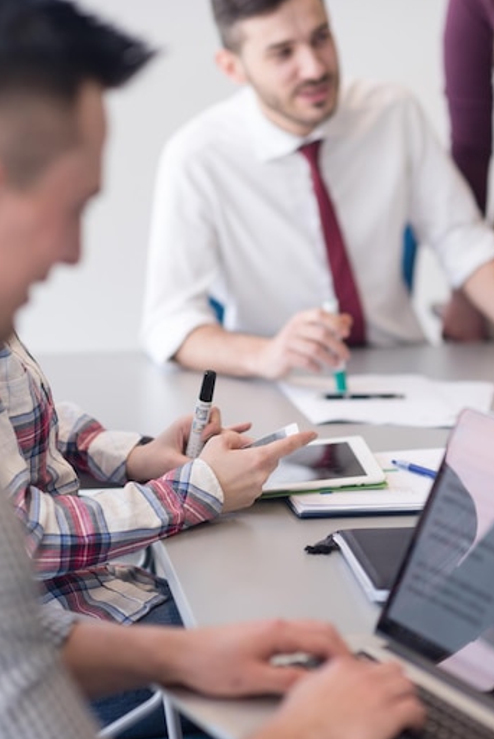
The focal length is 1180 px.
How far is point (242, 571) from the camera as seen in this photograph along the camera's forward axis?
1255 millimetres

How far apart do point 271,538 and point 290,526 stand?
0.04 m

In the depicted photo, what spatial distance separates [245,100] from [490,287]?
2.06ft

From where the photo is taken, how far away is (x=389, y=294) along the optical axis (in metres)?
2.50

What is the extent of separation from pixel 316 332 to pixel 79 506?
0.73 m

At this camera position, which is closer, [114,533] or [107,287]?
[114,533]

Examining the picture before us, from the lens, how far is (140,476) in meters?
1.59

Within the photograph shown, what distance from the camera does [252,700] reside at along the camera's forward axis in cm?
95

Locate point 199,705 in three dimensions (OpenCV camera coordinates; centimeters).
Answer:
(-4, 27, 95)

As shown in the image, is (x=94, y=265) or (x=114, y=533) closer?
(x=114, y=533)

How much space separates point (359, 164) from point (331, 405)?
743 mm

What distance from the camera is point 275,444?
4.69 ft

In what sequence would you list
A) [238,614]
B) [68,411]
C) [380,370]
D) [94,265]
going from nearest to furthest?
[238,614] → [68,411] → [380,370] → [94,265]

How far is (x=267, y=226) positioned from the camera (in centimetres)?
240

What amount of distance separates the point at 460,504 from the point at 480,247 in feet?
4.74

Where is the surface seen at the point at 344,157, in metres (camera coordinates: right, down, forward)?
(0.20, -0.44, 2.44)

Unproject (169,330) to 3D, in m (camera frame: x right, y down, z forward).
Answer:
(-0.14, -0.07, 2.18)

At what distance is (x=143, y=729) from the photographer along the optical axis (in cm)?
147

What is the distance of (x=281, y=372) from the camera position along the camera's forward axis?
2000 millimetres

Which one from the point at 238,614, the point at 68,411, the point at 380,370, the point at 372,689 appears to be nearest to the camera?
the point at 372,689

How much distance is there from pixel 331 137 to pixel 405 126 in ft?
0.54

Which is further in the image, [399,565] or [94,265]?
[94,265]

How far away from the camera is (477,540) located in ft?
3.44
